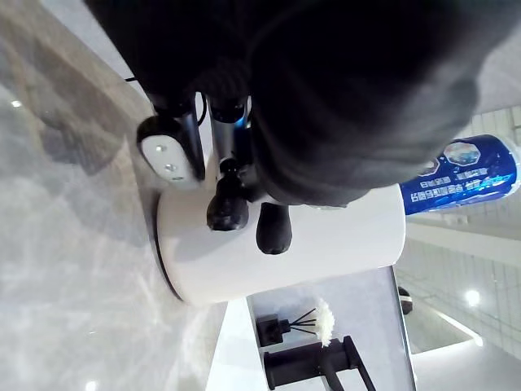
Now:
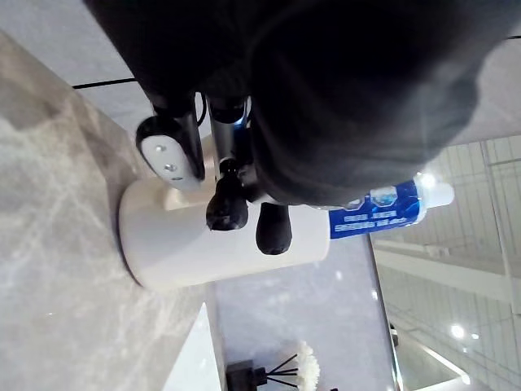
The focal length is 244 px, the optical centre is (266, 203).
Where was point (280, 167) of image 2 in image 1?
on the gripper
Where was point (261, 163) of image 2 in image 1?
on the gripper
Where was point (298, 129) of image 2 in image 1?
on the gripper
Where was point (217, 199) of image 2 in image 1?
on the gripper
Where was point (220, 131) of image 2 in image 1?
on the gripper
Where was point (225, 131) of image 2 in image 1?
on the gripper
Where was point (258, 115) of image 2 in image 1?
on the gripper
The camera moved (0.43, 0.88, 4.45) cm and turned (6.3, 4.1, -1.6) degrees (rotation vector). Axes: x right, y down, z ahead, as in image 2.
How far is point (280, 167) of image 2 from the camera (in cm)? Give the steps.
Same point in image 1: it moves with the camera, so can't triangulate
Estimated depth ≈ 6.7 cm
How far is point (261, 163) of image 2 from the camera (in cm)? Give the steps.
Same point in image 1: it moves with the camera, so can't triangulate
Estimated depth ≈ 7.3 cm
